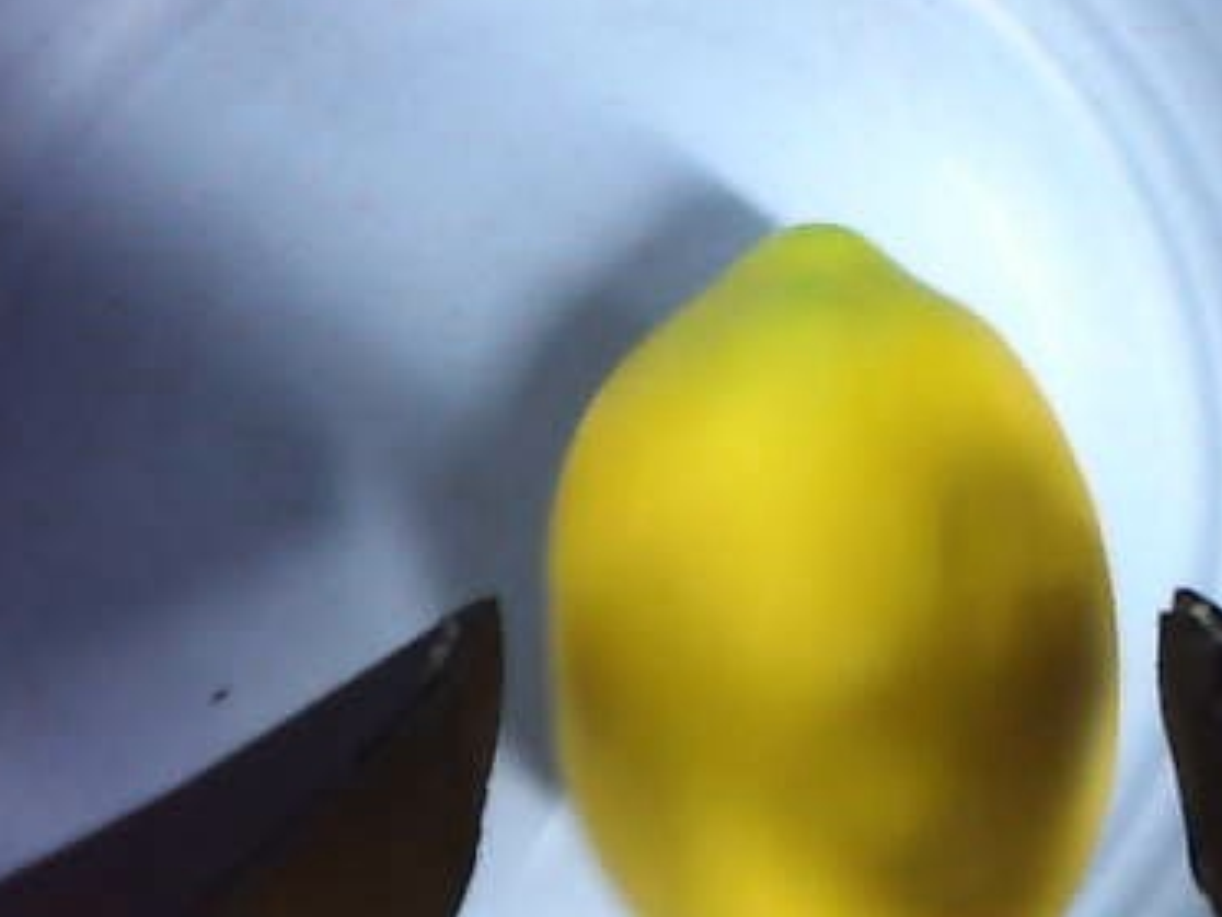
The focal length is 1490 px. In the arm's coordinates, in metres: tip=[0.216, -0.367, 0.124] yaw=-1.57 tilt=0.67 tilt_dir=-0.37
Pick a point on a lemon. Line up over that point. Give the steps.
Lemon: pixel (829, 619)
Where the gripper would land: (833, 645)
Offset right in the picture ≈ 0.000 m
Offset up in the picture ≈ 0.002 m
Picture right, in the arm's axes = (cos(yaw), sin(yaw)) = (cos(-1.57), sin(-1.57)) = (0.001, -1.000)
Picture up, in the arm's axes = (-sin(yaw), cos(yaw)) = (1.000, 0.001)
Move = offset right × picture right + offset up × picture up = 0.000 × (0.001, -1.000) + 0.002 × (1.000, 0.001) = (0.002, 0.000) m
Goal = tip + move = (0.216, -0.367) + (0.002, 0.000) = (0.218, -0.367) m
Length of the move = √(0.002² + 0.000²) = 0.002 m
Lined up to begin with (within 0.02 m)? 0.002 < 0.02, so yes
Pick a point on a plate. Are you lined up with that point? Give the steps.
Plate: pixel (159, 211)
Where the gripper would land: (833, 645)
Offset right in the picture ≈ -0.069 m
Offset up in the picture ≈ 0.057 m
Picture right, in the arm's axes = (cos(yaw), sin(yaw)) = (cos(-1.57), sin(-1.57)) = (0.001, -1.000)
Picture up, in the arm's axes = (-sin(yaw), cos(yaw)) = (1.000, 0.001)
Move = offset right × picture right + offset up × picture up = -0.069 × (0.001, -1.000) + 0.057 × (1.000, 0.001) = (0.057, 0.069) m
Goal = tip + move = (0.216, -0.367) + (0.057, 0.069) = (0.273, -0.298) m
Length of the move = √(0.057² + 0.069²) = 0.089 m
Lined up (within 0.02 m)? 0.089 ≥ 0.02, so no
